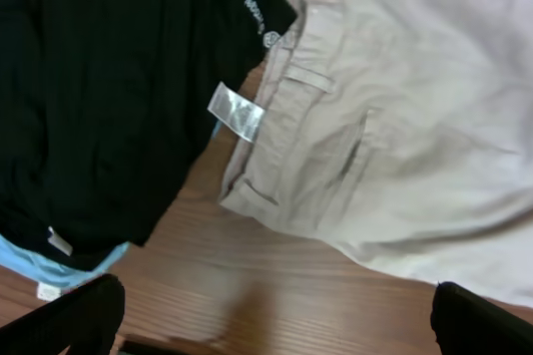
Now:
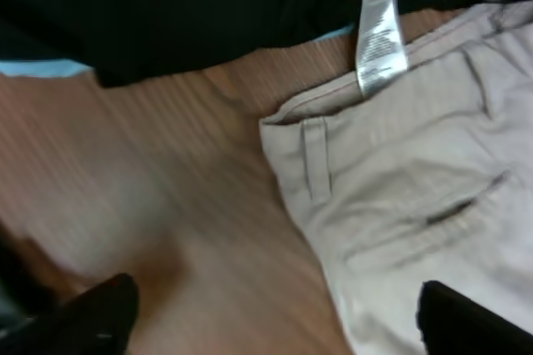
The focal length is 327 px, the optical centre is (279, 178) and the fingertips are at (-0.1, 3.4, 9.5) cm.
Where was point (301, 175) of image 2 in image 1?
[257, 209]
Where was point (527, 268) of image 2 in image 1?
[418, 151]
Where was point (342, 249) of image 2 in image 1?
[309, 225]
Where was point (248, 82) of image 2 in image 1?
[203, 183]
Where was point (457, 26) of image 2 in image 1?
[271, 67]
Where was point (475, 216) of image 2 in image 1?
[363, 151]
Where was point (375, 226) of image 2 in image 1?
[315, 201]
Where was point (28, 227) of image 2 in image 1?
[165, 331]
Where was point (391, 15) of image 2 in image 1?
[233, 95]
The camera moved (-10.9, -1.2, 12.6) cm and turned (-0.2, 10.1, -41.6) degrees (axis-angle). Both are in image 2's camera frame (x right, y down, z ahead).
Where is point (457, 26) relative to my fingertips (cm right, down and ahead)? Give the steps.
In image 1: (271, 67)
Lens distortion: small
With the camera's turn undone = (271, 67) rotated by (0.2, -10.1, 41.6) degrees = (294, 69)
Shift in x = 294 − 457 = -163 px
Pixels from centre = 294 − 279 = 15 px
Depth = (focal length × move right − pixels from centre × move ahead) / shift = (327 × (-10.9) − 15 × 12.6) / (-163) = (-3564.3 − 189) / (-163) = -3753.3 / (-163) = 23.0 cm
Right of the camera ≈ 12.7 cm
Down from the camera ≈ -10.8 cm
Offset = (right, down, depth) − fingertips = (12.7, -10.8, 23.0) − (-0.1, 3.4, 9.5) = (12.8, -14.2, 13.5) cm
Between the fingers? no
